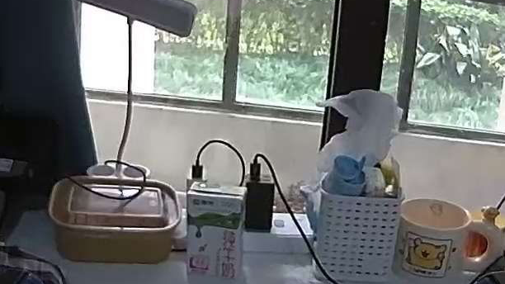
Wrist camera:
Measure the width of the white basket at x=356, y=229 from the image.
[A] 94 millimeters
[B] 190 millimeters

A

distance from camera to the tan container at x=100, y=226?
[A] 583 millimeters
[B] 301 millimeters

A

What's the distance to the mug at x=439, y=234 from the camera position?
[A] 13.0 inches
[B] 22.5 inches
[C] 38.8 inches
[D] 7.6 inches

B

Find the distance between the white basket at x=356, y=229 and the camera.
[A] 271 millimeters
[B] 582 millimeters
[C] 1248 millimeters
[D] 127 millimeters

B

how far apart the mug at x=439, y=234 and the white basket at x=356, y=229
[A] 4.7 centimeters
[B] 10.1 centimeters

B

